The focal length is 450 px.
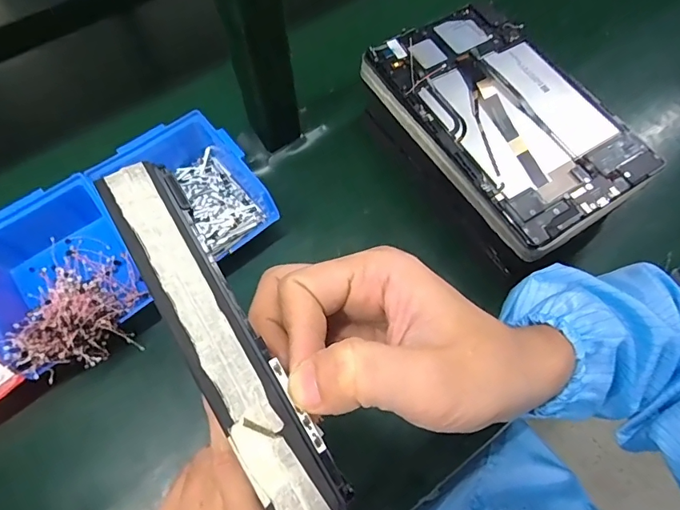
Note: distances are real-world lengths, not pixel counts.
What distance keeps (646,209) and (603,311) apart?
11.66 inches

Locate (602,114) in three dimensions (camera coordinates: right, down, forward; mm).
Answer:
(232, -125, 391)

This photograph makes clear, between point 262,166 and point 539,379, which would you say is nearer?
point 539,379

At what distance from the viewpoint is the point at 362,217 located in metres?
0.474

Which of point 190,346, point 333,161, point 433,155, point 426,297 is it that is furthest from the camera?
point 333,161

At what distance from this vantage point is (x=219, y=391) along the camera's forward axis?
0.513ft

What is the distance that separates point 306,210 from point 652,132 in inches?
15.94

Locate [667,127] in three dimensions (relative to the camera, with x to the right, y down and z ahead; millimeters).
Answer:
(376, -147, 506)

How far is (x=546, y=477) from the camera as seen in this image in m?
0.506

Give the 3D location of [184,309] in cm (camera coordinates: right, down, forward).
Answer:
(-5.6, 1.9, 16.2)

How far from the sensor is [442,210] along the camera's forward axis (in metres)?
0.444

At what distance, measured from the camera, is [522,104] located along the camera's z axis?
1.304ft

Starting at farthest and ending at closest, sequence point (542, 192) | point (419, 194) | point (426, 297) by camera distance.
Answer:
point (419, 194) > point (542, 192) > point (426, 297)

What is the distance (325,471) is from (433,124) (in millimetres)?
309

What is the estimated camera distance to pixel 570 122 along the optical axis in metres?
0.387

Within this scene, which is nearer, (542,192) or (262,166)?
(542,192)

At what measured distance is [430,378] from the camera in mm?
154

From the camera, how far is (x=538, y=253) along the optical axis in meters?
0.349

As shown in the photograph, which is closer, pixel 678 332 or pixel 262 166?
pixel 678 332

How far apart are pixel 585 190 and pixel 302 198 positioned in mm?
266

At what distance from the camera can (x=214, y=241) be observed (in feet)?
1.433

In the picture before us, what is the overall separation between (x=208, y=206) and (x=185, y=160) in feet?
0.221

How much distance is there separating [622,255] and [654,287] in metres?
0.185
